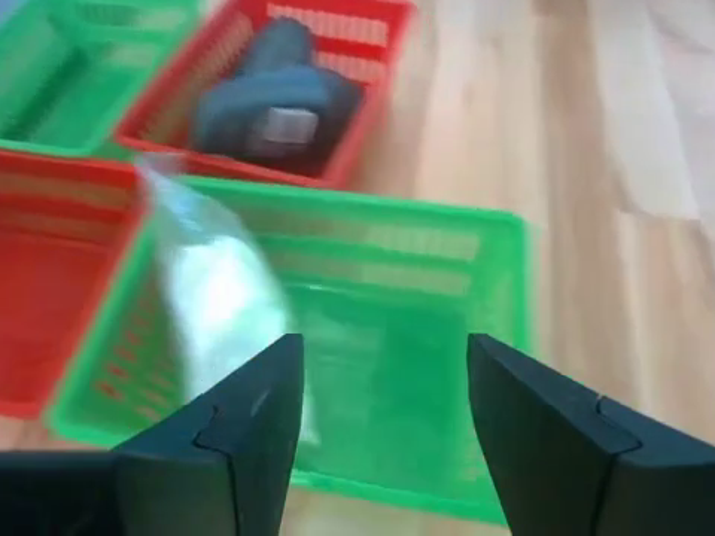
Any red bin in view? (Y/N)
Y
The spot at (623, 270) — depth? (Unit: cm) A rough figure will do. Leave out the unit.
25
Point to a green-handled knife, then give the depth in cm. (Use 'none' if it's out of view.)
none
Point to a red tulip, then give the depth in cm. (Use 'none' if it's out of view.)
none
